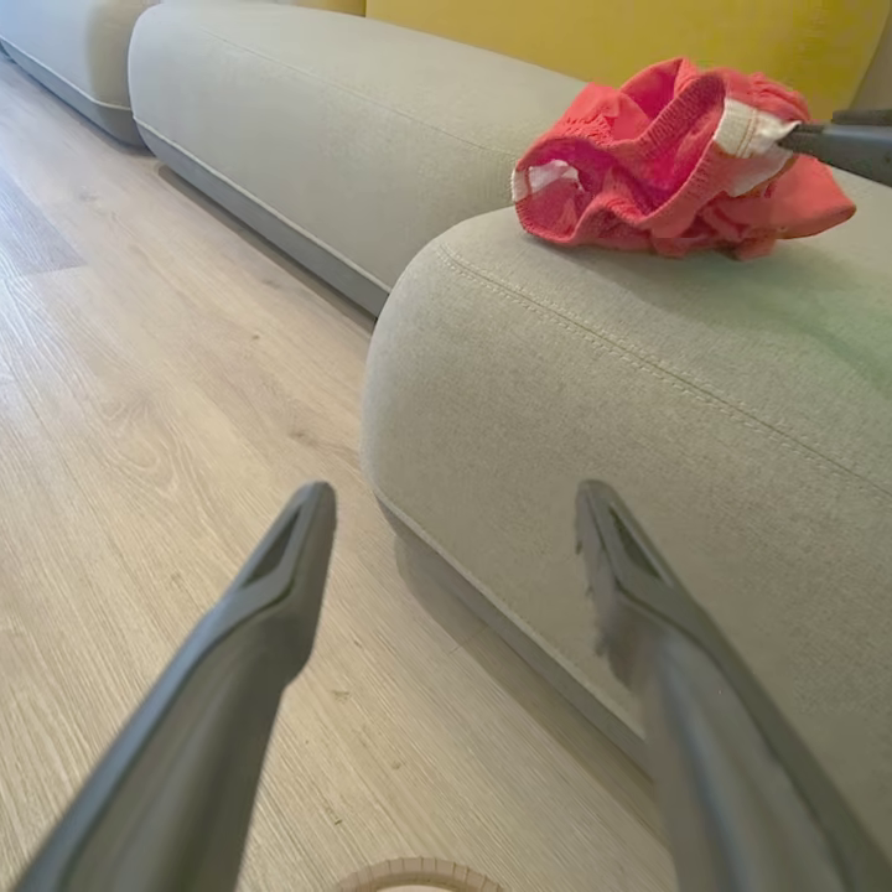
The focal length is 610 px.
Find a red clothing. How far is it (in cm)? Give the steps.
Pixel: (654, 175)
Edges: (682, 254), (686, 60)
Size in the image = sqrt((686 - 682)**2 + (254 - 60)**2) = 194 px
Actual size ~ 11.1 cm
Depth = focal length * actual size / size in the image = 610 * 11.1 / 194 = 34.9 cm
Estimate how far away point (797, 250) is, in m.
0.425
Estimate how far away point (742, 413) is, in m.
0.313
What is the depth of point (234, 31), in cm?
104.3
